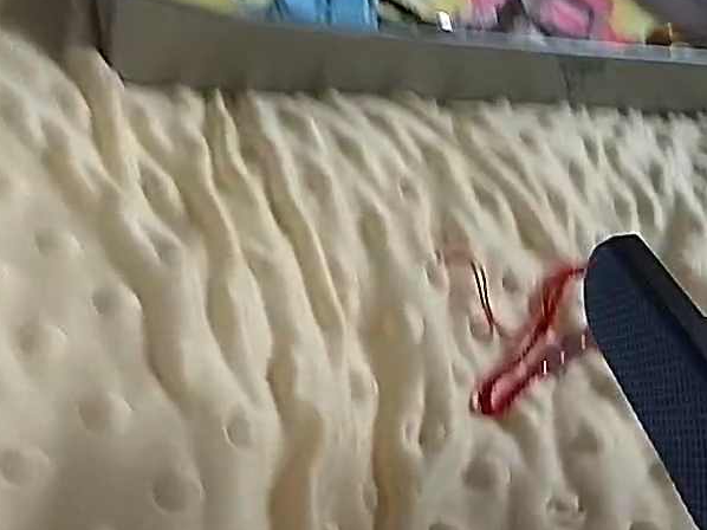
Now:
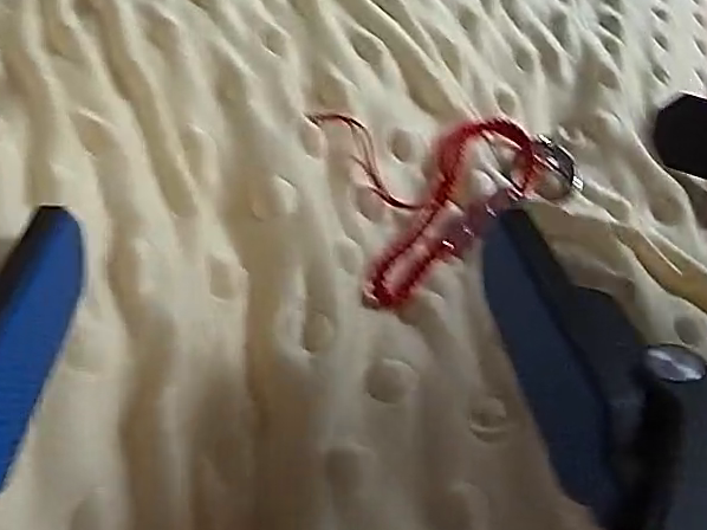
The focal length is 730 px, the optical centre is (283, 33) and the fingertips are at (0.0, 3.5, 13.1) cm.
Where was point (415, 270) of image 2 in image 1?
[516, 387]
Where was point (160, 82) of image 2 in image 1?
[314, 221]
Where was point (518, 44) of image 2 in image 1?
[618, 194]
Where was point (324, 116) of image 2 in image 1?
[449, 256]
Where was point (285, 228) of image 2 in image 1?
[411, 348]
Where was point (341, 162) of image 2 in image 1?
[460, 296]
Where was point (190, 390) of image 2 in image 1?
[329, 471]
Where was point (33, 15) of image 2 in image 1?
[207, 157]
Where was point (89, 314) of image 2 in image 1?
[250, 404]
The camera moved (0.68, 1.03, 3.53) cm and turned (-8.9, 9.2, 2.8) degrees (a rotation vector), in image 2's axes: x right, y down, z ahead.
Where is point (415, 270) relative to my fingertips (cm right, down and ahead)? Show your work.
Same point in image 1: (516, 387)
Lens distortion: too large to triangulate
Depth: about 15.1 cm
Right of the camera: about 2.9 cm
Down from the camera: about 5.1 cm
From the fingertips = (right, down, depth) - fingertips = (2.9, 5.1, 15.1) - (0.0, 3.5, 13.1) = (2.9, 1.6, 2.0) cm
Between the fingers? no
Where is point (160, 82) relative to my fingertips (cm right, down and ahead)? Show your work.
Same point in image 1: (314, 221)
Lens distortion: too large to triangulate
Depth: about 16.7 cm
Right of the camera = (x - centre x) * depth / focal length = (160 - 283) * 16.7 / 730 = -2.8 cm
Down from the camera = (y - centre y) * depth / focal length = (82 - 33) * 16.7 / 730 = 1.1 cm
From the fingertips = (right, down, depth) - fingertips = (-2.8, 1.1, 16.7) - (0.0, 3.5, 13.1) = (-2.8, -2.4, 3.6) cm
Between the fingers? no
